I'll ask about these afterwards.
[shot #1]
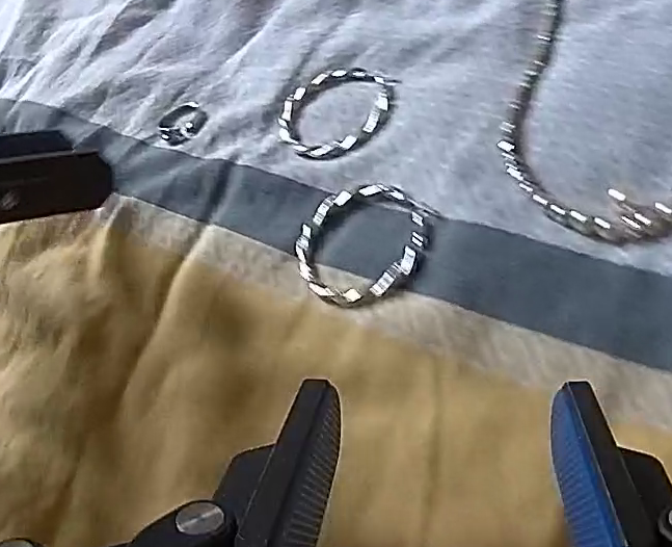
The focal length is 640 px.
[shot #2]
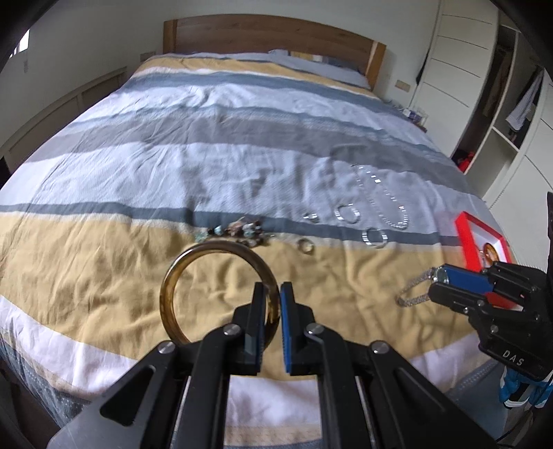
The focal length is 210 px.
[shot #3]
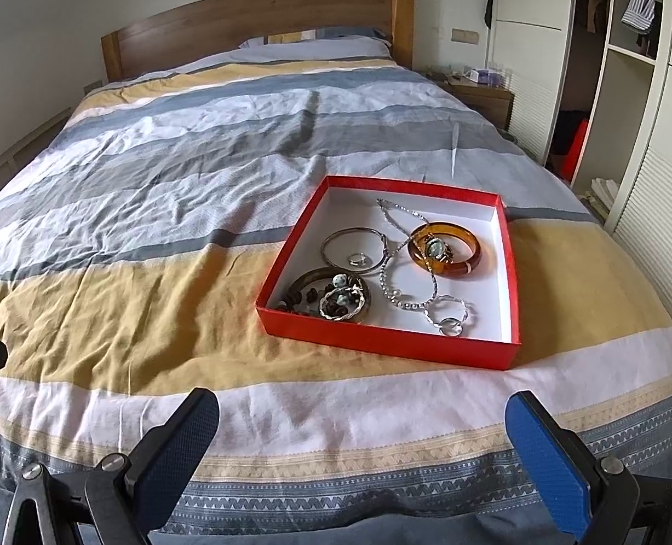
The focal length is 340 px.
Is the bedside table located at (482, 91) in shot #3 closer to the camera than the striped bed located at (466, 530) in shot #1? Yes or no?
no
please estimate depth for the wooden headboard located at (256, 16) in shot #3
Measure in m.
1.425
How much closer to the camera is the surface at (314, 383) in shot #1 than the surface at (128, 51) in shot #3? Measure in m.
1.320
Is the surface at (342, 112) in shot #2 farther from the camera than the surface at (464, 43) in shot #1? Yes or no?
yes
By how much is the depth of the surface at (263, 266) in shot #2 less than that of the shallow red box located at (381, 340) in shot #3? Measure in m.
0.125
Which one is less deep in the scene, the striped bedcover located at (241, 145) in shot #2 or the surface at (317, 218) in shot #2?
surface at (317, 218) in shot #2
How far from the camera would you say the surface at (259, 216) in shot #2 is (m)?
0.279
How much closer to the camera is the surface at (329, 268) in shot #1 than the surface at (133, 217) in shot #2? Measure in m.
0.058
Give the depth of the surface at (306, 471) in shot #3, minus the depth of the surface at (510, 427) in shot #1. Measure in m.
0.048
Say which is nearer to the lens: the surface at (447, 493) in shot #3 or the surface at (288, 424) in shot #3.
surface at (447, 493) in shot #3
